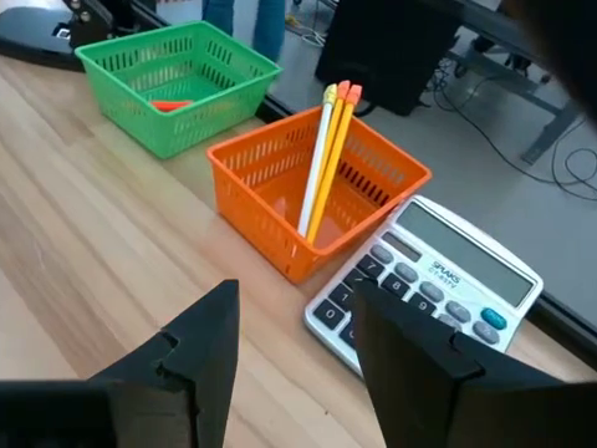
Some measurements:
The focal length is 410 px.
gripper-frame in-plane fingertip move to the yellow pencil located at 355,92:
Right 7.1 cm and up 4.0 cm.
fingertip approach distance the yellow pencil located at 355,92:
28.0 cm.
